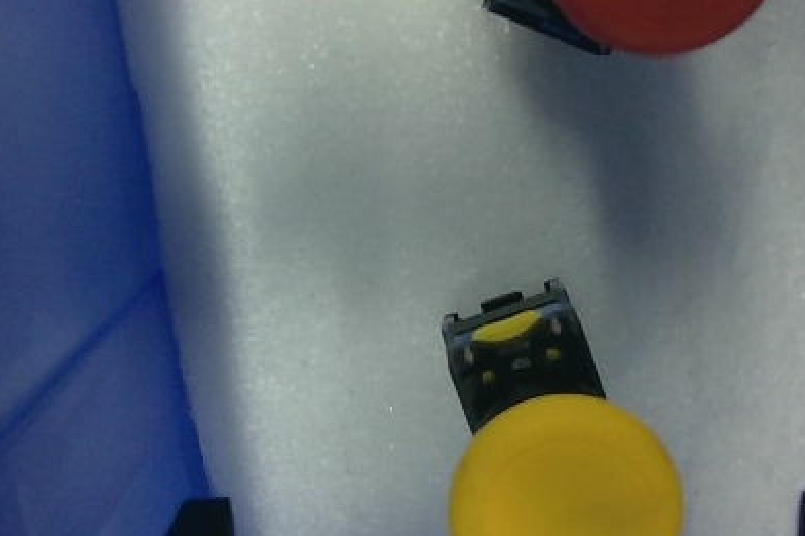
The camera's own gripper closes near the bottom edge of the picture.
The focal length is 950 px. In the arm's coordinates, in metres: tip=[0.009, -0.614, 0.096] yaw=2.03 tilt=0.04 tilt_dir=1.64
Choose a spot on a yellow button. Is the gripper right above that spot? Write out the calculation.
Yellow button: pixel (567, 506)
Spot straight below the gripper: (508, 521)
Offset right in the image ≈ 0.008 m
Offset up in the image ≈ 0.006 m
Image right, in the arm's axes = (cos(yaw), sin(yaw)) = (cos(2.03), sin(2.03)) = (-0.443, 0.896)
Image up, in the arm's axes = (-sin(yaw), cos(yaw)) = (-0.896, -0.443)
Move = offset right * image right + offset up * image up = 0.008 * (-0.443, 0.896) + 0.006 * (-0.896, -0.443) = (-0.009, 0.005) m
Goal = tip + move = (0.009, -0.614) + (-0.009, 0.005) = (0.000, -0.609) m
Length of the move = sqrt((-0.009)^2 + 0.005^2) = 0.010 m
Lined up (within 0.02 m)? 0.010 < 0.02, so yes
